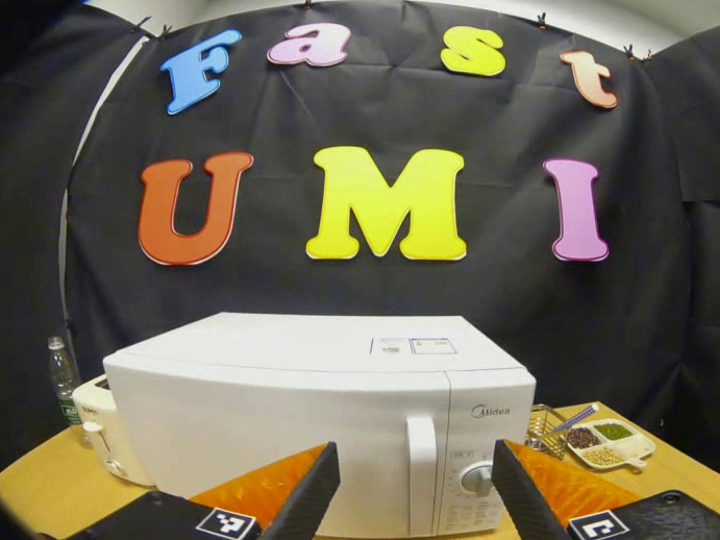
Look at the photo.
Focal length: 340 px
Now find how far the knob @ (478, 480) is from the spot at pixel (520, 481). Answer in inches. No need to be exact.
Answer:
7
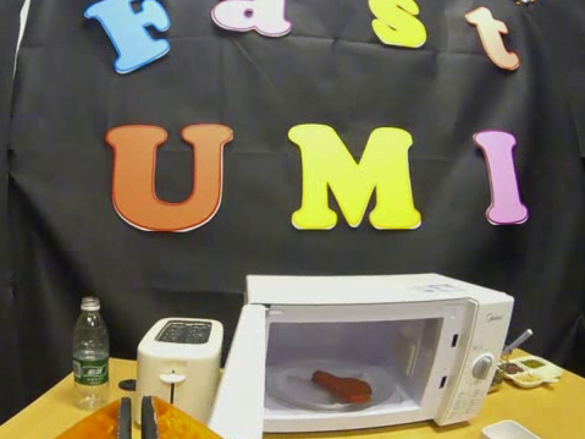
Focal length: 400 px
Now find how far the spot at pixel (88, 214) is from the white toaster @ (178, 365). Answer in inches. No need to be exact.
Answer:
21
